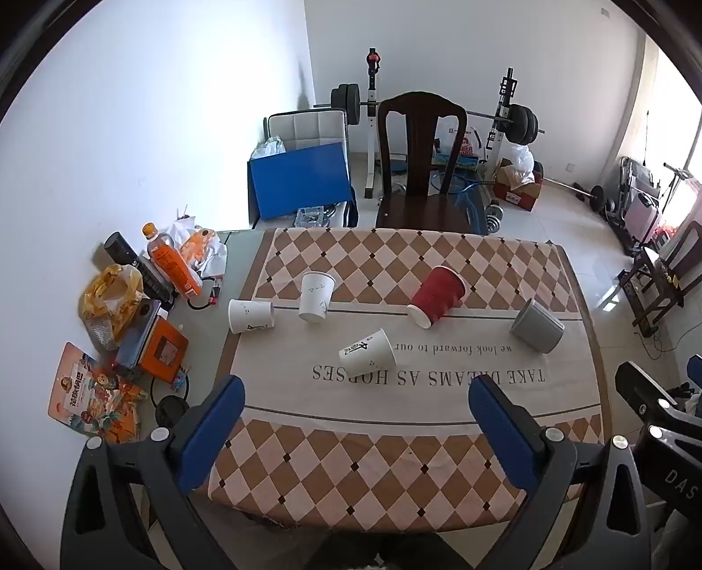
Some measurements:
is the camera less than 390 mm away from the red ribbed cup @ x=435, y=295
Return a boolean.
False
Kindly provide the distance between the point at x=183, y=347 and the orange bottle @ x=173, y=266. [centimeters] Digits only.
19.1
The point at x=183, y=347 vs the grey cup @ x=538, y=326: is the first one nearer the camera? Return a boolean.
False
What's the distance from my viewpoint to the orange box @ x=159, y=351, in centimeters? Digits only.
45.9
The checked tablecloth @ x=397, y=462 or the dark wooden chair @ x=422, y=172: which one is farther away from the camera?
dark wooden chair
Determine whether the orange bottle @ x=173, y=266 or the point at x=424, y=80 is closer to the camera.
orange bottle @ x=173, y=266
